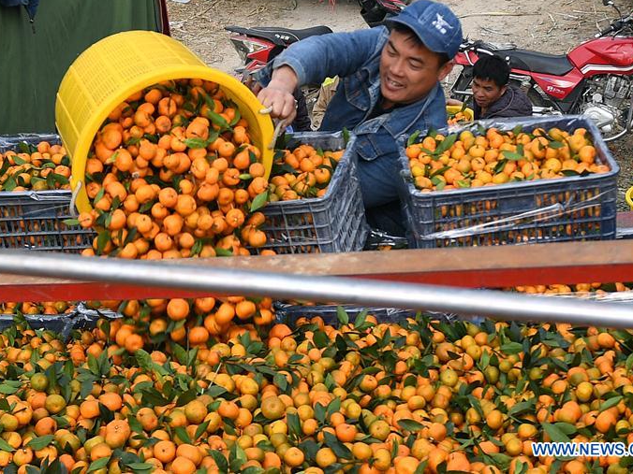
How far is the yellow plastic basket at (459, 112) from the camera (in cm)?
601.2
